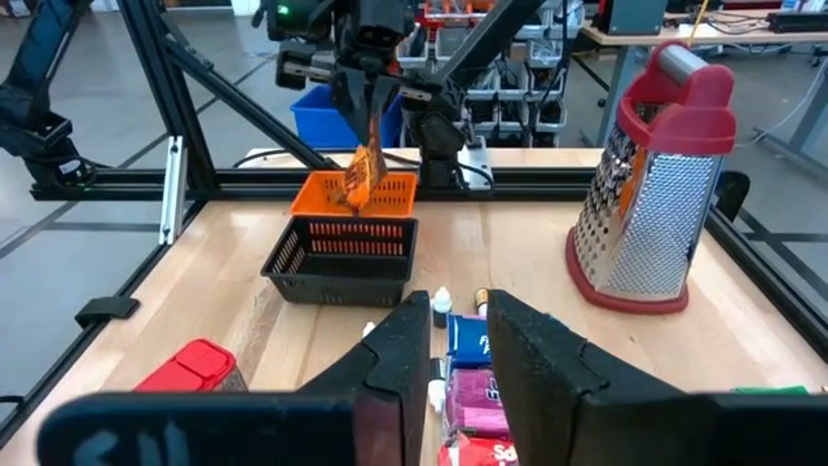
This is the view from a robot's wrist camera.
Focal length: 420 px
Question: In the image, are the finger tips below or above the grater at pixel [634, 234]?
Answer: The finger tips appear below the grater at pixel [634, 234] in the image.

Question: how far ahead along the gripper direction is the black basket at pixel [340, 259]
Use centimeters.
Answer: 38.6 centimetres in the pointing direction.

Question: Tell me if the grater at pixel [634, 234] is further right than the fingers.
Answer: yep

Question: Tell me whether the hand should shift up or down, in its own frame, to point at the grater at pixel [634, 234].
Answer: Shift down.

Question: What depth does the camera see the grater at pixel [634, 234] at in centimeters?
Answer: Close to 40.2 centimetres.

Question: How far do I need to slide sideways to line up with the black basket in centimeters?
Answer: About 10.5 centimetres left.

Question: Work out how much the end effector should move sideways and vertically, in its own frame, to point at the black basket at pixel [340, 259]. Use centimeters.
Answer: Move 10.5 centimetres left and 15.7 centimetres down.

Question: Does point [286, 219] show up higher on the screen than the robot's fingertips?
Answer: Yep.

